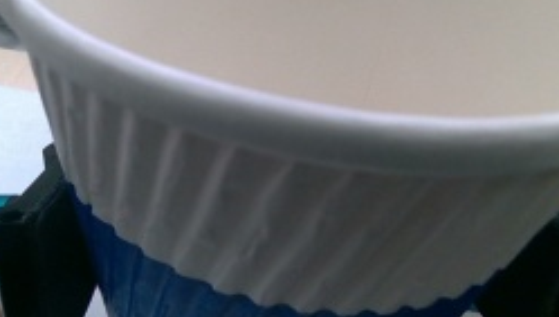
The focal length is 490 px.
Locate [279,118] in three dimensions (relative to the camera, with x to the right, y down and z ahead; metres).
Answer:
(0.000, -0.003, 0.040)

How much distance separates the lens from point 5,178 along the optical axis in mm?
374

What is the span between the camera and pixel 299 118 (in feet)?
0.131

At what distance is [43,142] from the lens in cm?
42.0

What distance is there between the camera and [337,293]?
55 millimetres

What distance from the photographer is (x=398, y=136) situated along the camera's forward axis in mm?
40

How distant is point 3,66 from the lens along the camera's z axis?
1.730 ft

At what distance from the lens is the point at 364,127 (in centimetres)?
4.0

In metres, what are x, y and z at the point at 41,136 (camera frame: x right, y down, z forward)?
(-0.219, -0.021, 0.427)

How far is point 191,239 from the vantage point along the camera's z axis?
0.053m

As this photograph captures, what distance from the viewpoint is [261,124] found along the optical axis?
1.58 inches
